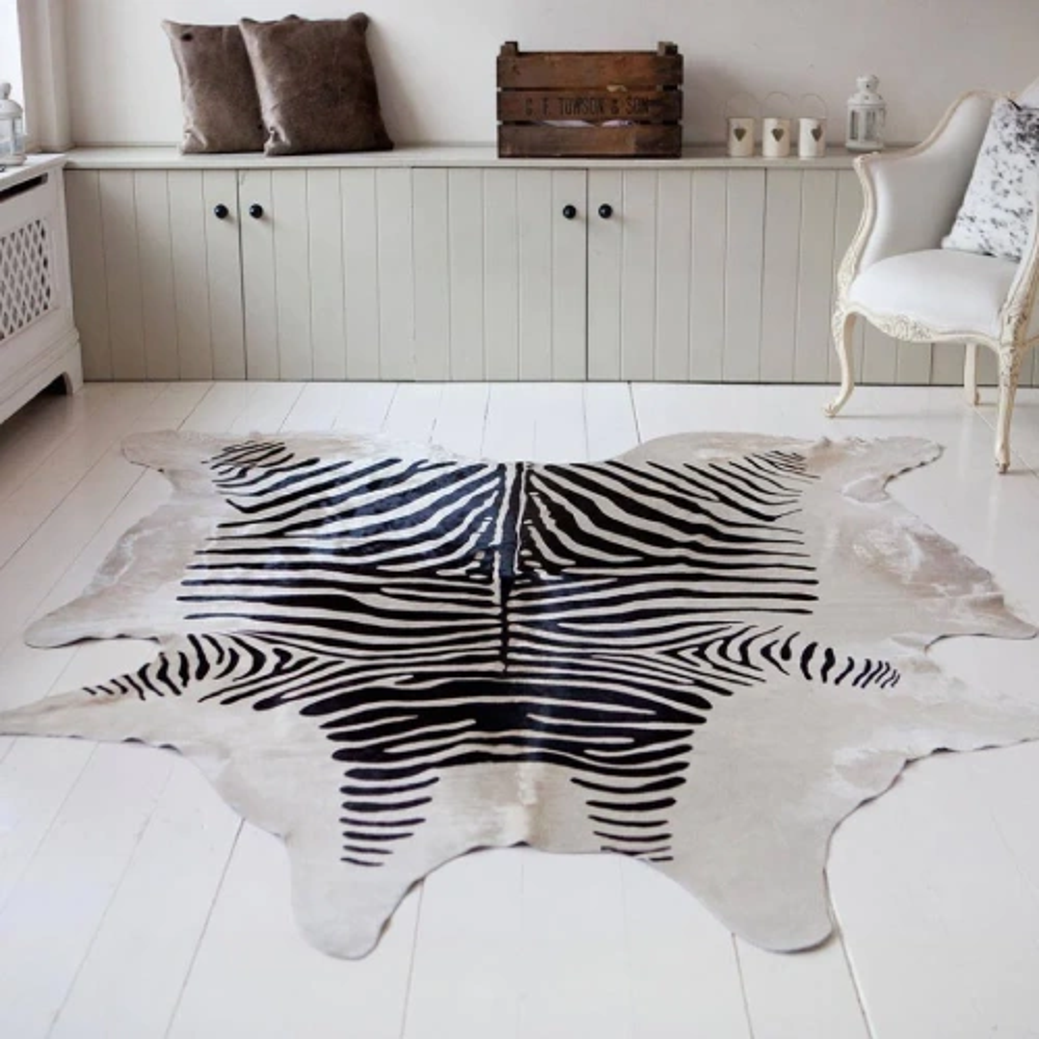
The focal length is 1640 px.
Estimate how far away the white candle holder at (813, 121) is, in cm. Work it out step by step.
Opposite edges: (812, 91), (810, 159)
Actual size ≈ 20.3 cm
Size in the image = √((812 - 810)² + (159 - 91)²) = 68 px
Distance = focal length · actual size / size in the image = 1640 · 20.3 / 68 = 489.6 cm
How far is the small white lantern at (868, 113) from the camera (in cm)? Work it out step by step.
Opposite edges: (867, 74), (865, 152)
Actual size ≈ 23.6 cm
Size in the image = √((867 - 865)² + (152 - 74)²) = 78 px
Distance = focal length · actual size / size in the image = 1640 · 23.6 / 78 = 496.2 cm
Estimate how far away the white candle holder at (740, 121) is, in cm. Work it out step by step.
Opposite edges: (741, 93), (743, 157)
Actual size ≈ 19.4 cm
Size in the image = √((743 - 741)² + (157 - 93)²) = 64 px
Distance = focal length · actual size / size in the image = 1640 · 19.4 / 64 = 497.1 cm
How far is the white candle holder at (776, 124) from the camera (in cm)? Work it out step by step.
Opposite edges: (776, 91), (776, 158)
Actual size ≈ 20.3 cm
Size in the image = 158 - 91 = 67 px
Distance = focal length · actual size / size in the image = 1640 · 20.3 / 67 = 496.9 cm
